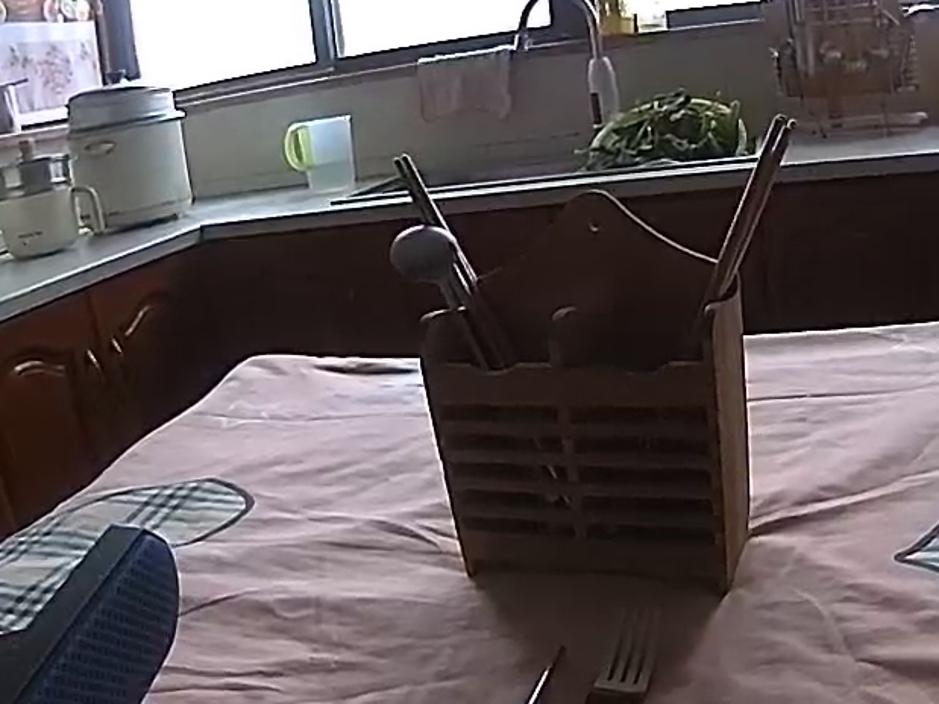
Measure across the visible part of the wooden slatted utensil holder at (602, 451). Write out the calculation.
True size ≈ 18.7 cm
Edge pixels: (577, 198), (591, 571)
Size in pixels = √((591 - 577)² + (571 - 198)²) = 373 px
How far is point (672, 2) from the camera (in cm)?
217.7
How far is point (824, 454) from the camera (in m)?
0.543
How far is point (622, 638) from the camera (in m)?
0.392
